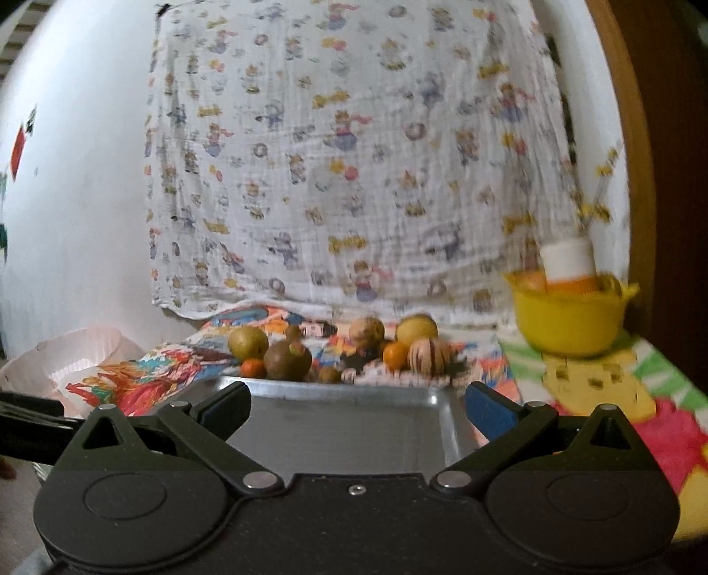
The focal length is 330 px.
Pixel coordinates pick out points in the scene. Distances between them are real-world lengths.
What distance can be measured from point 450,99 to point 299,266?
0.425 metres

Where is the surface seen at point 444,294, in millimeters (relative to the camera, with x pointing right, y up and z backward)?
(154, 18, -580)

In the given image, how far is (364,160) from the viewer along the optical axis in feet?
1.824

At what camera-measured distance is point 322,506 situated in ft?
0.160

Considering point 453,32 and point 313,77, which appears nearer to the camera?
point 453,32

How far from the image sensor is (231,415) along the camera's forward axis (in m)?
0.104

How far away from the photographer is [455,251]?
0.553 meters

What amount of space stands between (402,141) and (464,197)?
0.148 meters

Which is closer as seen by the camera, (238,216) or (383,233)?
(383,233)

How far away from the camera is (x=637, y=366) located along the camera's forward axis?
1.059 feet

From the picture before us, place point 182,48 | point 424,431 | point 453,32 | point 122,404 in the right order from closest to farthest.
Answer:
point 424,431, point 122,404, point 453,32, point 182,48

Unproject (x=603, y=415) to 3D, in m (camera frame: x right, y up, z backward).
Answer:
(0.068, -0.031, -0.069)

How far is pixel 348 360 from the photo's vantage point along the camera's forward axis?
46.1cm

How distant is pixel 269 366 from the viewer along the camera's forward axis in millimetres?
384

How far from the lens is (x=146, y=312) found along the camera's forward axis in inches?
32.96

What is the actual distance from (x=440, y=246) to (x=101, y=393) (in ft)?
1.829

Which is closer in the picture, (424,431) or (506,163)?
(424,431)

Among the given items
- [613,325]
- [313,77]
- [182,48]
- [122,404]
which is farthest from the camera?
[182,48]

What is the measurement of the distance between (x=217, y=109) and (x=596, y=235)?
0.836 m

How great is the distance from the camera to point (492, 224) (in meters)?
0.524

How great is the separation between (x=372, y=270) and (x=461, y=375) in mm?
274

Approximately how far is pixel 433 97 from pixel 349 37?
223 millimetres

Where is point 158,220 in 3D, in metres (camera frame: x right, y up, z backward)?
(-0.521, 0.222, -0.731)
